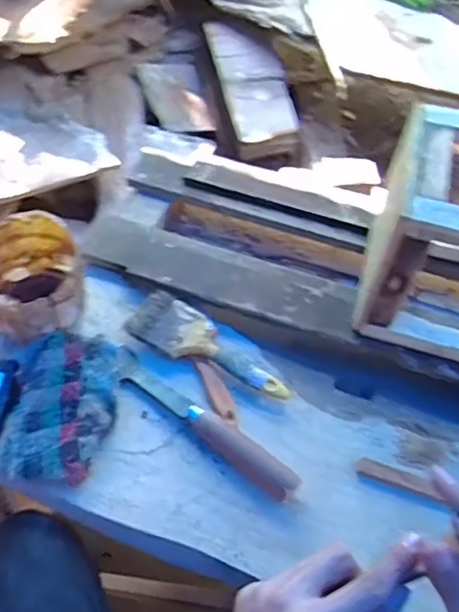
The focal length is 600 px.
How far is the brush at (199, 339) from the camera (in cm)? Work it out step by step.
Edge pixels: (138, 308), (291, 394)
Real size parallel to the image plane ≈ 21.0 cm
Size in pixels = sqrt((291 - 138)^2 + (394 - 308)^2) = 176 px
Depth = focal length * real size / size in pixels = 600 * 21.0 / 176 = 71.6 cm
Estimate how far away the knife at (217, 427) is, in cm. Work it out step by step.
Edge pixels: (128, 364), (294, 492)
Real size parallel to the image plane ≈ 23.3 cm
Size in pixels = sqrt((294 - 128)^2 + (492 - 364)^2) = 210 px
Depth = focal length * real size / size in pixels = 600 * 23.3 / 210 = 66.6 cm
